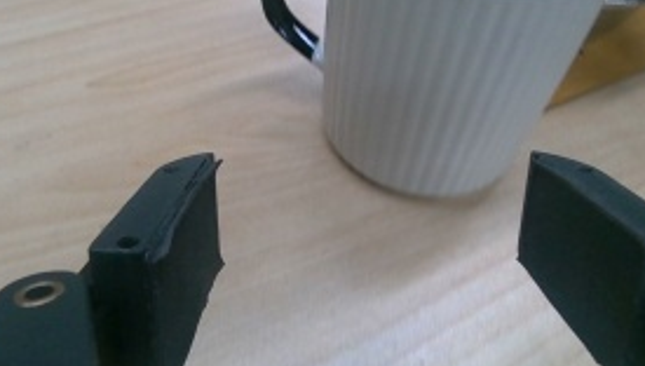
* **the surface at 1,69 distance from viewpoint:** 23.6 centimetres
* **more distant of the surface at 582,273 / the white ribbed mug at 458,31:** The white ribbed mug at 458,31
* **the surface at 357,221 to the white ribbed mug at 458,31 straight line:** 8.4 centimetres
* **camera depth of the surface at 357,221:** 19.8 centimetres
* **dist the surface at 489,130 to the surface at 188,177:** 11.9 centimetres
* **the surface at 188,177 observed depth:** 8.9 centimetres
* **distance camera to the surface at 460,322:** 17.6 centimetres
